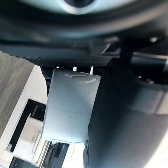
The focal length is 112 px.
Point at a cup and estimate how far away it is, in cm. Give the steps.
Position in the image: (72, 109)
Opposite edges: (63, 142), (77, 72)
Apparent span = √((77 - 63)² + (142 - 72)²) = 71 px
Actual span ≈ 6.0 cm
Depth = focal length × actual span / apparent span = 112 × 6.0 / 71 = 9.5 cm
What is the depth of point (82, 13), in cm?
3.9
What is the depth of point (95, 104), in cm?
6.6
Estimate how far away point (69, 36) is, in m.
0.045
